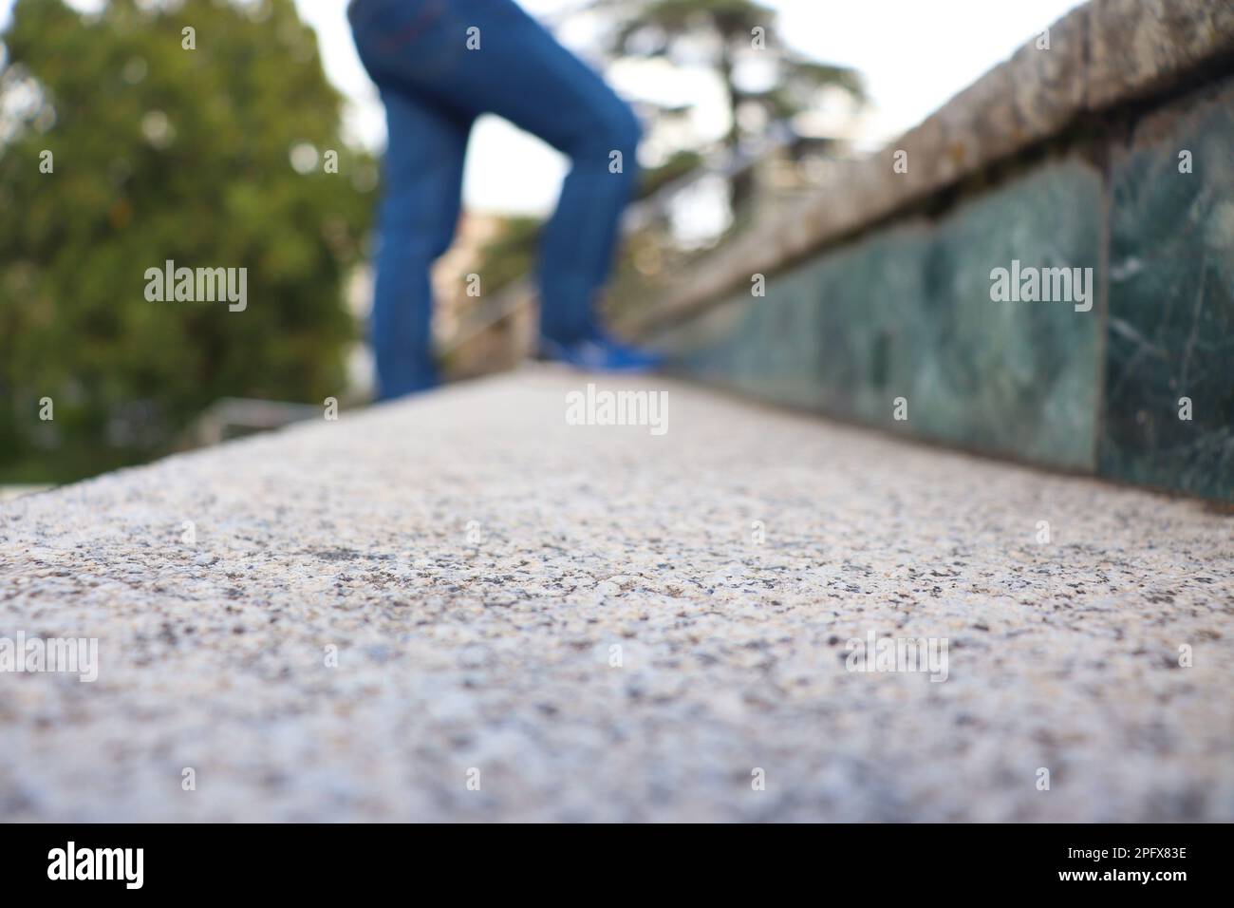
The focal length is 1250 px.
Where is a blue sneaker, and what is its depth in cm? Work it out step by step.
Position in the image: (601, 354)
Edge pixels: (539, 349), (663, 361)
Span in pixels = √((663 − 539)² + (361 − 349)²) = 125 px
Physical span ≈ 27.0 cm
Distance = focal length × physical span ÷ span in pixels = 1250 × 27.0 ÷ 125 = 270.0 cm
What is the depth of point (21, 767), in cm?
80.7
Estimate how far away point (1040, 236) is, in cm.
135.2
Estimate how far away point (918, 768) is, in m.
0.817
